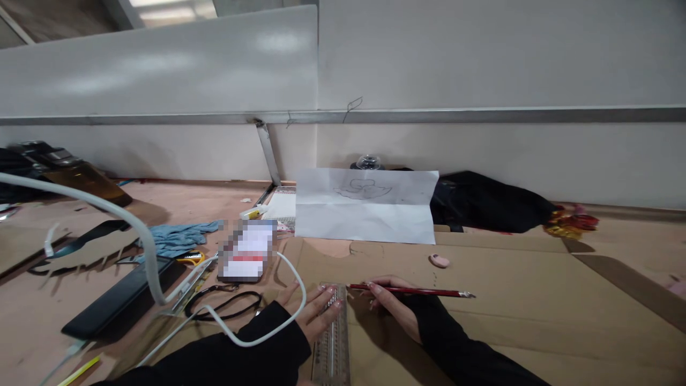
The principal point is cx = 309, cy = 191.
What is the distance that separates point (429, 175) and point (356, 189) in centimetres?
15.4

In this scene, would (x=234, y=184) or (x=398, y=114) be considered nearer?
(x=398, y=114)

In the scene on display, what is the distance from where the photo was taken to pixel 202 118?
1.427 ft

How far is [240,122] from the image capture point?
1.399ft

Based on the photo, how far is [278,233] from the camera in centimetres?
39.9

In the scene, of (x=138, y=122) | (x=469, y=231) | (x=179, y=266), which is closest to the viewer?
(x=179, y=266)

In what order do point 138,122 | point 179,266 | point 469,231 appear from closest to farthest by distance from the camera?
point 179,266 < point 469,231 < point 138,122

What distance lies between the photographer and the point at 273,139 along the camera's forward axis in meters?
0.48

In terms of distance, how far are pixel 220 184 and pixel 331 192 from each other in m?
0.46

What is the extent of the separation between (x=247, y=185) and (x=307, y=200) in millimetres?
319

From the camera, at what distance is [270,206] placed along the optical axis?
1.599 feet

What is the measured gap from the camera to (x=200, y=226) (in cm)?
41.8

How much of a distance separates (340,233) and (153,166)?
74.4 centimetres

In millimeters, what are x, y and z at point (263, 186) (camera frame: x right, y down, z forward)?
(-159, -22, 584)

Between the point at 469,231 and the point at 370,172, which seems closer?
the point at 370,172

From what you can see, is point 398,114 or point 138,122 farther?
point 138,122

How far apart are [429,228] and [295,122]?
1.450ft

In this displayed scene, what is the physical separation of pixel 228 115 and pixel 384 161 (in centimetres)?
43.7

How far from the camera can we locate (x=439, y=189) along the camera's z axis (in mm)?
420

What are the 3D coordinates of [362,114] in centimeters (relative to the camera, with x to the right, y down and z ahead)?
(11.9, -22.3, 36.8)

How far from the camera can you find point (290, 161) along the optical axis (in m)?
0.52

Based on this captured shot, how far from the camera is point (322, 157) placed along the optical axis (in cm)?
48.3

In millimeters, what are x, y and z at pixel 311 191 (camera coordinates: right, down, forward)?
(6, -1, 374)
